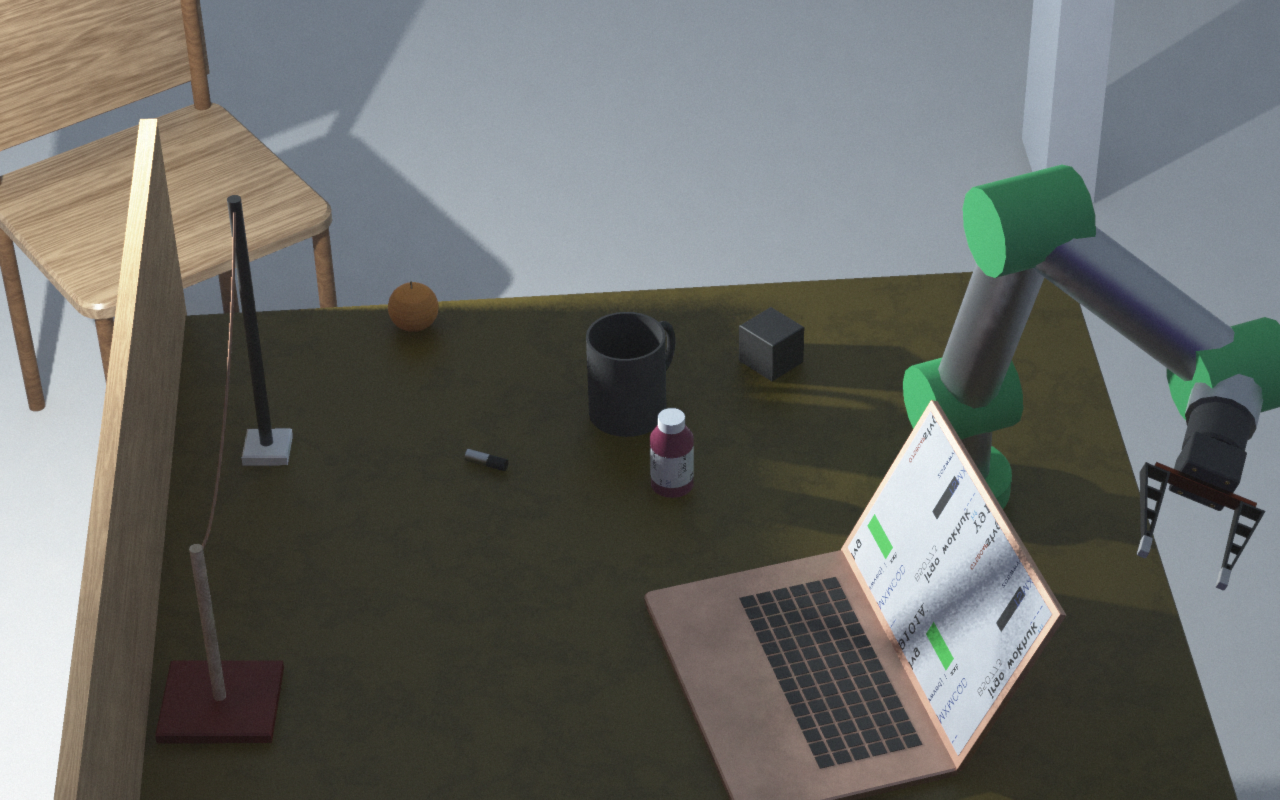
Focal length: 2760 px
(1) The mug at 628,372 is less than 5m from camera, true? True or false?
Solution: true
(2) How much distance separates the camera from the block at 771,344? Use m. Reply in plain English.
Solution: It's about 3.27m away.
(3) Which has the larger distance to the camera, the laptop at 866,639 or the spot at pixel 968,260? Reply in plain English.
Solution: The more distant is the spot at pixel 968,260.
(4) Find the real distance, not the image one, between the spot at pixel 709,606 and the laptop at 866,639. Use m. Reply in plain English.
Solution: Looks like 0.17m.
